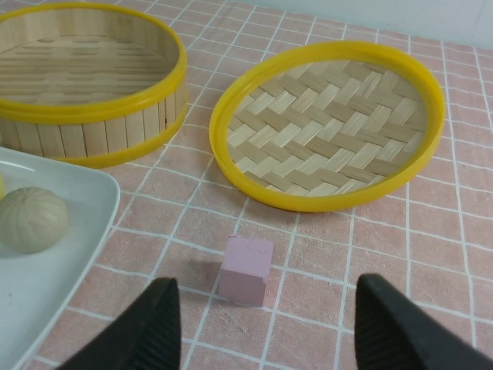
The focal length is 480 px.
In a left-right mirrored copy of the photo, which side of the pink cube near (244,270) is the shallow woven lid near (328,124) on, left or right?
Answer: left
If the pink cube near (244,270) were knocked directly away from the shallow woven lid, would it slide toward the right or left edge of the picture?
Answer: left
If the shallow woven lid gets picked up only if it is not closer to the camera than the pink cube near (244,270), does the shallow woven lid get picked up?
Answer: yes
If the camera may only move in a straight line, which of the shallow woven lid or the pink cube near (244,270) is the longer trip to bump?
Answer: the shallow woven lid
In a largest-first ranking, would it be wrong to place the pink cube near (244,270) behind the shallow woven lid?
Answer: no
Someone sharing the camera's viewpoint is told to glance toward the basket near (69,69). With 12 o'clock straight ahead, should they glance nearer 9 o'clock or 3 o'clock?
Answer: 9 o'clock
